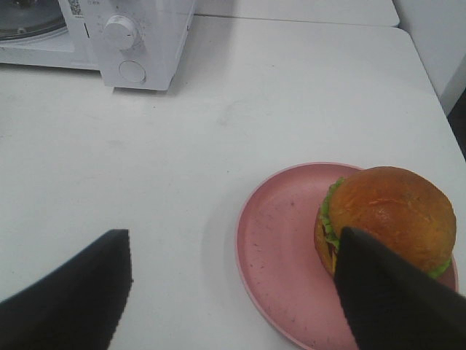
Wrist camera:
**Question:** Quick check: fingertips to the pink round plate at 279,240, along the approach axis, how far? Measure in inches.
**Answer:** 9.0 in.

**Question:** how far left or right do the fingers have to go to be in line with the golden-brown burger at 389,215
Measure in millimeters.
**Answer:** Right 132 mm.

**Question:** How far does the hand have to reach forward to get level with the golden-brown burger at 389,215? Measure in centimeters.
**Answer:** 16.2 cm.

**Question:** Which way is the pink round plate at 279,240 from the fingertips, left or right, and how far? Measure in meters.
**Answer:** Right 0.055 m.

